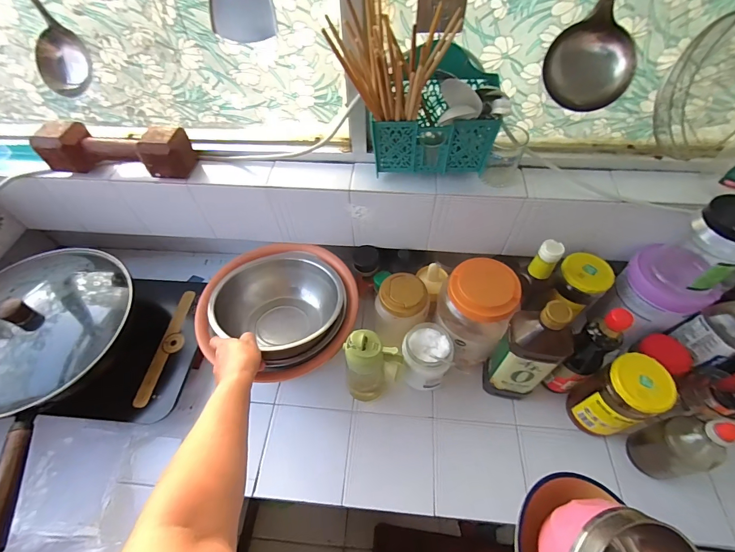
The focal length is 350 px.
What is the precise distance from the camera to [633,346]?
64.7 cm

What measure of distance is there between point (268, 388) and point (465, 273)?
0.439m

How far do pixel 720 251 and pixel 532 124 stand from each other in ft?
1.092

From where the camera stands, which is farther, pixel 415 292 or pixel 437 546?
pixel 437 546

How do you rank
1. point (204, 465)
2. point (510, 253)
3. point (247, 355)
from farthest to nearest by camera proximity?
point (510, 253), point (247, 355), point (204, 465)

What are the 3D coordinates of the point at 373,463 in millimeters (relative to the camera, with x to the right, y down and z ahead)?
(11, 330, 616)

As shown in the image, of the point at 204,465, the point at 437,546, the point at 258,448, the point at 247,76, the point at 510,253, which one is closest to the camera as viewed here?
the point at 204,465

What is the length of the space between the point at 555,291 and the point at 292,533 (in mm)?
1071

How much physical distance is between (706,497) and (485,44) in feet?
2.572

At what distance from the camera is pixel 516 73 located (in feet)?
1.739

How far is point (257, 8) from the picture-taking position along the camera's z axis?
0.467 meters

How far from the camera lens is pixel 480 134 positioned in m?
0.513

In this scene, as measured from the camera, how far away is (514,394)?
0.641 metres

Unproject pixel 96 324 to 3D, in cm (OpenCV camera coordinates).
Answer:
(-59.1, 10.5, 76.0)

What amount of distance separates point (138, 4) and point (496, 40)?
20.08 inches

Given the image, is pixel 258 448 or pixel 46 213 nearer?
pixel 258 448

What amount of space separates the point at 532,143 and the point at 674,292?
0.347 m

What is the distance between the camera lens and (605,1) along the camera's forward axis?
1.377 ft

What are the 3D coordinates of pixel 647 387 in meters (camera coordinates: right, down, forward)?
(0.398, 0.158, 0.497)

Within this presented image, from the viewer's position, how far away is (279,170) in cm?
64.0

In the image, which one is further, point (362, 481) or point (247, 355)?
point (362, 481)

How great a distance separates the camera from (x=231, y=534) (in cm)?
31.8

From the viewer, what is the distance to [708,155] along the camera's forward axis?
57.1 cm
